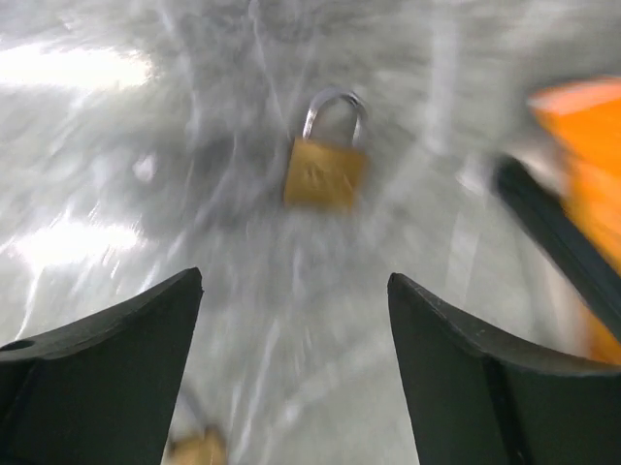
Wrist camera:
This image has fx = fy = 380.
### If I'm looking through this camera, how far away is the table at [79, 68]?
About 148 millimetres

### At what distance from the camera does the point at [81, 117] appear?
About 154 millimetres

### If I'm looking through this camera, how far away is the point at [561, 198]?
About 194 millimetres

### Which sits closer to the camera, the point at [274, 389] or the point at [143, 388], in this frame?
The point at [143, 388]

